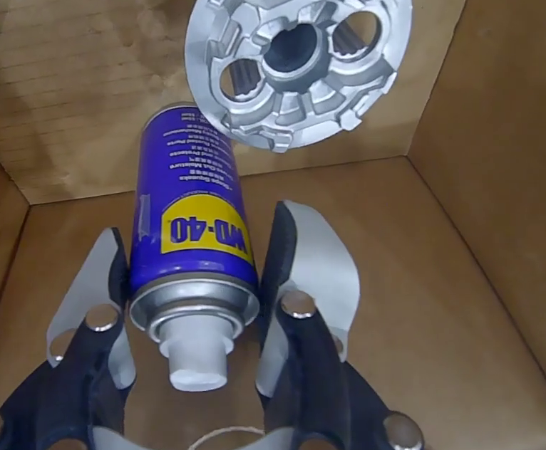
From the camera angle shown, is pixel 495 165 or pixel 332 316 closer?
pixel 332 316

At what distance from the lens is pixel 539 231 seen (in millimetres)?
144

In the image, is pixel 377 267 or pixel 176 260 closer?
pixel 176 260

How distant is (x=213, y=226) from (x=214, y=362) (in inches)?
1.53

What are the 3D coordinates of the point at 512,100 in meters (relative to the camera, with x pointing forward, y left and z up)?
(0.145, -0.092, 0.048)

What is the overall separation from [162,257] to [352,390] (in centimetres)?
5.8

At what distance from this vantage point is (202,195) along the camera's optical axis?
0.369 ft

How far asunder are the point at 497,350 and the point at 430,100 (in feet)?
0.401

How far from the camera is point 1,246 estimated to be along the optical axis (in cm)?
16.5

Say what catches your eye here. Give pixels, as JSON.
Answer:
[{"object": "silver metal hub", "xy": [296, 50]}]

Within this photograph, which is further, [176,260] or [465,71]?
[465,71]

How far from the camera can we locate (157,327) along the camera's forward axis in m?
0.095

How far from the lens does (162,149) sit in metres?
0.138

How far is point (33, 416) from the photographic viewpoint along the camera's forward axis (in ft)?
0.207

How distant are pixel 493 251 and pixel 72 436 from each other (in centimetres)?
17.7

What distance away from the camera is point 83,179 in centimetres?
18.8

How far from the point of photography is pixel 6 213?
172 mm

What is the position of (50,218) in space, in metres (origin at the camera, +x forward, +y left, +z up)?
(0.188, 0.136, 0.001)
